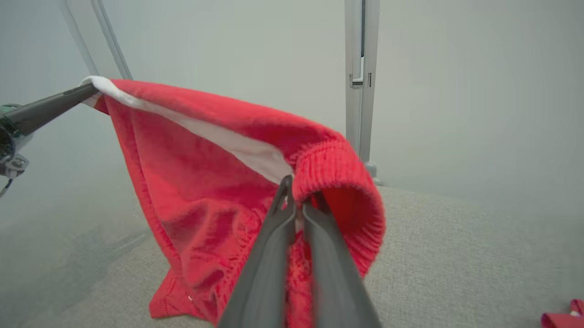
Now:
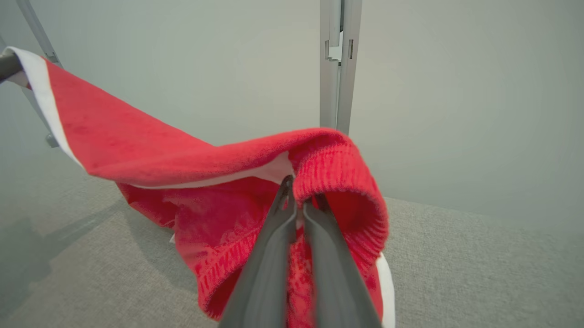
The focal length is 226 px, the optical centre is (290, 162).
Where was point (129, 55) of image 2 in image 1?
[195, 90]
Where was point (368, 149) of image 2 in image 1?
[389, 158]
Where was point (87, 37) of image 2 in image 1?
[162, 76]
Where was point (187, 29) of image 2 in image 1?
[242, 69]
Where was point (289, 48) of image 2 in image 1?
[320, 81]
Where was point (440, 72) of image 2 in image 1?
[442, 93]
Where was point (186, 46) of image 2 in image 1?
[240, 82]
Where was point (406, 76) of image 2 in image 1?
[416, 97]
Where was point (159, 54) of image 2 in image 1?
[219, 88]
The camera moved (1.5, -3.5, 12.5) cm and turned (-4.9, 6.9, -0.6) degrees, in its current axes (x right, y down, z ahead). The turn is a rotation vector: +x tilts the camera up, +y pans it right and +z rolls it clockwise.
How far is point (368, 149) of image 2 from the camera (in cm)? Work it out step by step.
In image 1: (389, 158)
Lens distortion: small
Without the rotation = (389, 158) rotated by (4.9, -6.9, 0.6) degrees = (359, 140)
Shift in x = 359 - 368 = -9 px, too small to triangulate
Depth by eye ≈ 53.4 cm
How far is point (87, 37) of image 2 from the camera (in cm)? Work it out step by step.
In image 1: (162, 76)
Lens distortion: too large to triangulate
Depth by eye ≈ 64.3 cm
